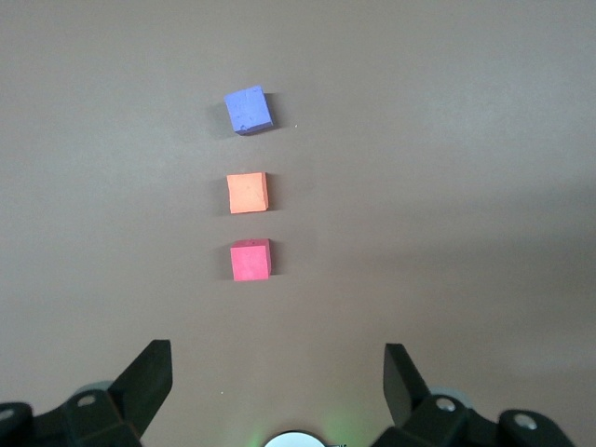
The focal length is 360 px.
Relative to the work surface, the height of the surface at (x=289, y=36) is 0.0 cm.
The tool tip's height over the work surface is 50.0 cm.
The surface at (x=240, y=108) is 5.7 cm above the work surface.
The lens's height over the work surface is 65.2 cm.
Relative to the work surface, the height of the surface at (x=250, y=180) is 5.8 cm.
